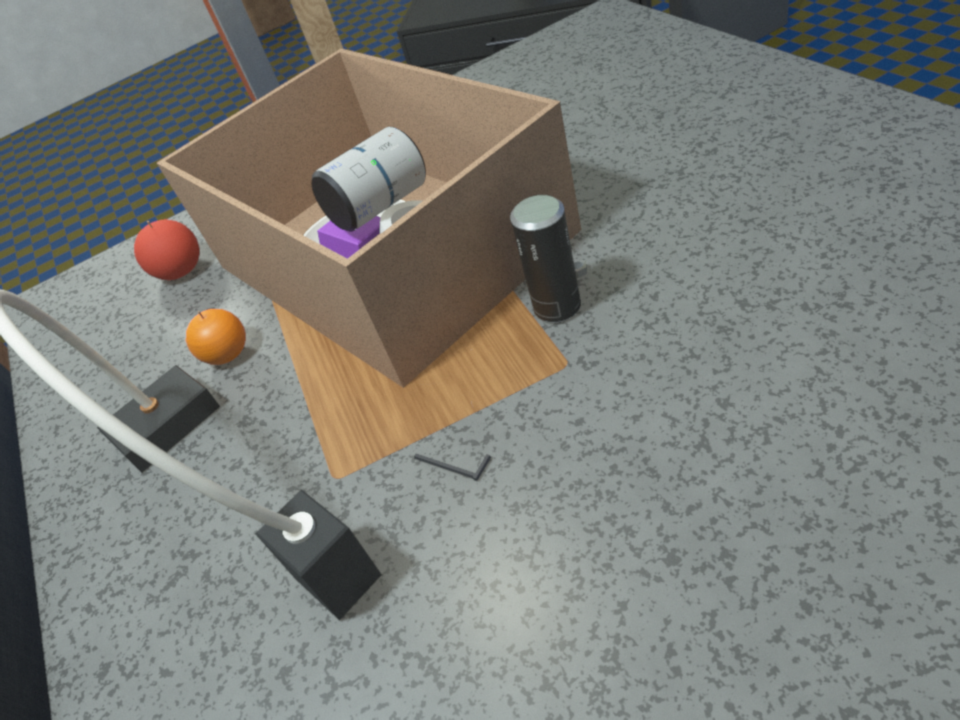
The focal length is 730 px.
distance camera the spot at pixel (400, 294)
Options: 117.2 centimetres | 72.0 centimetres
72.0 centimetres
What distance separates the spot at pixel (493, 250) from the hex key located at (455, 468)?
Options: 37.1 centimetres | 24.8 centimetres
24.8 centimetres
How far back from the lens is the hex key located at (455, 468)?
Options: 33.3 centimetres | 140.6 centimetres | 288.8 centimetres | 68.4 centimetres
68.4 centimetres
How far does the can located at (369, 179) lie from the point of view of this shot?
Options: 155.5 centimetres | 38.6 centimetres | 77.4 centimetres
77.4 centimetres
How far are the can located at (369, 179) and the spot at pixel (353, 45) from each other?
Options: 169.1 centimetres | 107.0 centimetres | 267.5 centimetres
267.5 centimetres
